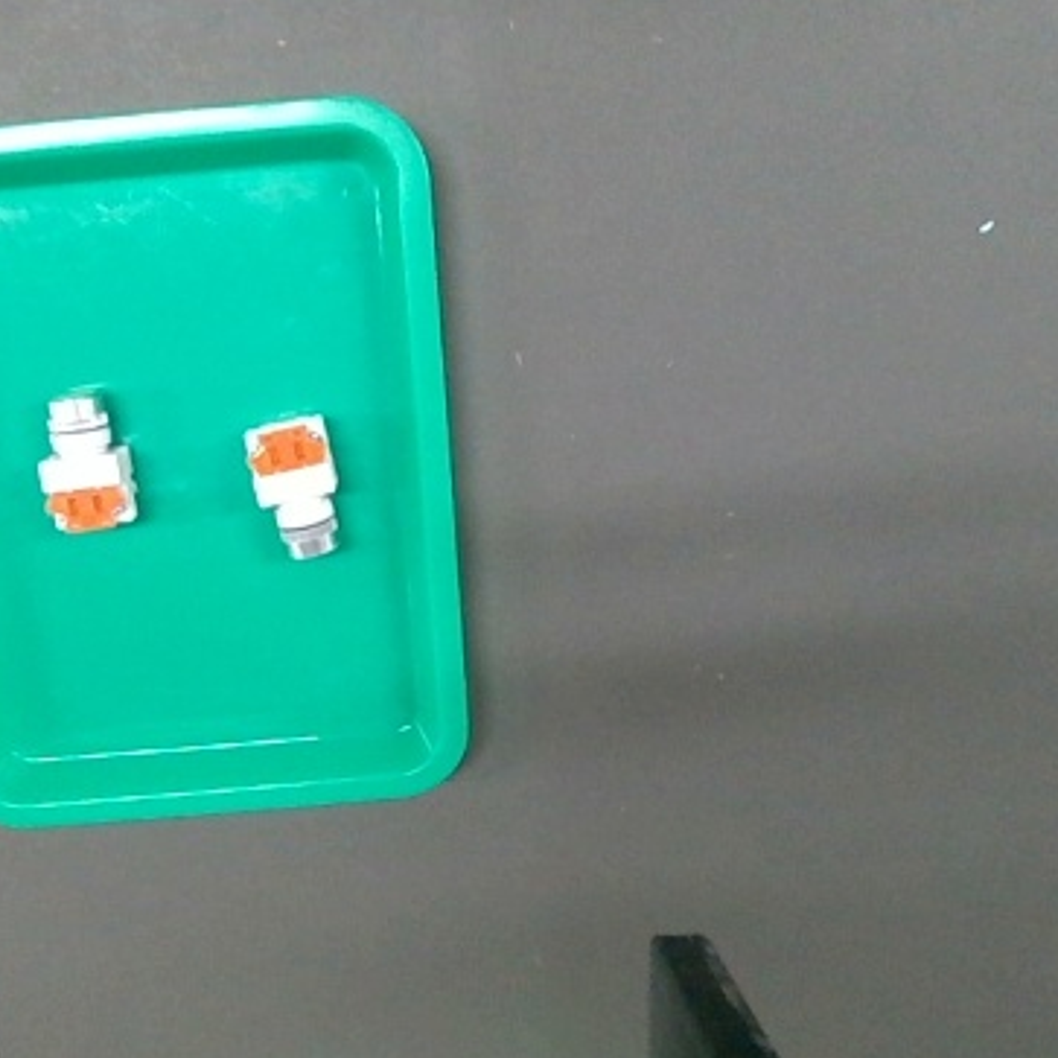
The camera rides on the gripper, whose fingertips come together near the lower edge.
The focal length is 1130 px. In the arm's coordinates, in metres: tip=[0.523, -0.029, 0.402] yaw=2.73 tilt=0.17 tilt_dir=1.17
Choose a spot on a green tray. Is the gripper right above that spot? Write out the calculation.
Green tray: pixel (217, 269)
Spot straight below the gripper: (372, 502)
Gap right in the picture ≈ -0.069 m
Gap up in the picture ≈ 0.112 m
Picture right, in the arm's axes = (cos(yaw), sin(yaw)) = (cos(2.73), sin(2.73)) = (-0.916, 0.400)
Picture up, in the arm's axes = (-sin(yaw), cos(yaw)) = (-0.400, -0.916)
Move = gap right × picture right + gap up × picture up = -0.069 × (-0.916, 0.400) + 0.112 × (-0.400, -0.916) = (0.018, -0.130) m
New position = tip + move = (0.523, -0.029) + (0.018, -0.130) = (0.541, -0.159) m
Distance to move = √(0.018² + (-0.130)²) = 0.131 m
Lined up (within 0.02 m)? 0.131 ≥ 0.02, so no
